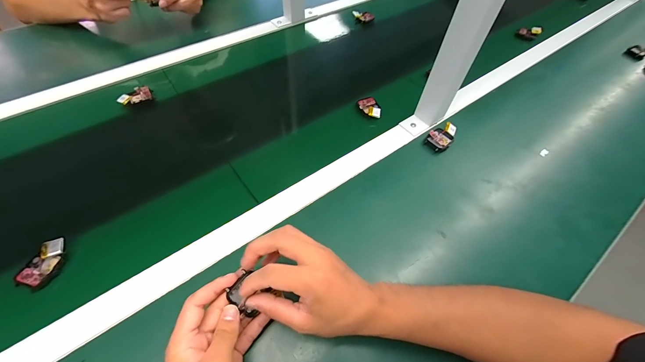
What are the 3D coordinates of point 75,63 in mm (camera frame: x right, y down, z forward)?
(-515, -245, 592)

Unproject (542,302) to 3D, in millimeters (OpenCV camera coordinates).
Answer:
(224, 123, 287)

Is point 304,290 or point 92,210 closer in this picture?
point 304,290

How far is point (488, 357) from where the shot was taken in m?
0.273

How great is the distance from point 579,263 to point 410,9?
0.910 meters

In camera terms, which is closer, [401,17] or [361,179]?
[361,179]

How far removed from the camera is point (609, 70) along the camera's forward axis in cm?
62.8

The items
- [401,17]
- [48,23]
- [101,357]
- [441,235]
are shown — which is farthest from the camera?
[401,17]

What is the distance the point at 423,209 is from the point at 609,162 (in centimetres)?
34.1

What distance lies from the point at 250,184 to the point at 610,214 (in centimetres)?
76.0

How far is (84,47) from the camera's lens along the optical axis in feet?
1.995

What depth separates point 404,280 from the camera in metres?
0.354

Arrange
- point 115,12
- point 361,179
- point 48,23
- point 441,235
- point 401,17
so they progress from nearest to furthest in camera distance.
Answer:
point 441,235 < point 361,179 < point 115,12 < point 48,23 < point 401,17

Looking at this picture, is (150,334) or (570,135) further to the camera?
(570,135)

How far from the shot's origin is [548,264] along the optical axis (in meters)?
0.362

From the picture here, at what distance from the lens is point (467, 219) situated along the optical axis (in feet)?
1.332

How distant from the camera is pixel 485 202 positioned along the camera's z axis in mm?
420

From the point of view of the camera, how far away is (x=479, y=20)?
359 millimetres

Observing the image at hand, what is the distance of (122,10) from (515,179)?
0.786 m

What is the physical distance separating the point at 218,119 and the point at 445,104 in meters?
0.772

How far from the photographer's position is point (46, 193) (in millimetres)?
933

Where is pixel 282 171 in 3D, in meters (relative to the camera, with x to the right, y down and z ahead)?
(-0.116, -0.029, 0.830)

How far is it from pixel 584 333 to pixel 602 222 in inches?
9.42
